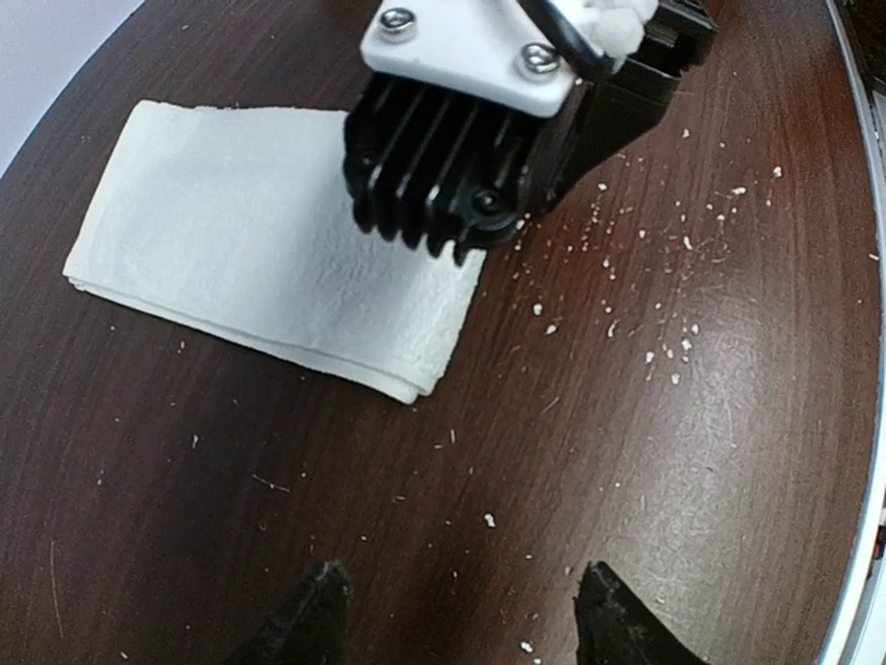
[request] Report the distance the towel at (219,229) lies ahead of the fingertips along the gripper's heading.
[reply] 14.3 cm
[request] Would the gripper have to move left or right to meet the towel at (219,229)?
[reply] Left
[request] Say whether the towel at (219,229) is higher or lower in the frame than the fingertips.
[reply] Higher
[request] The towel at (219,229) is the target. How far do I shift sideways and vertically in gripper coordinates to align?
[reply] Left: 11.6 cm, up: 5.6 cm
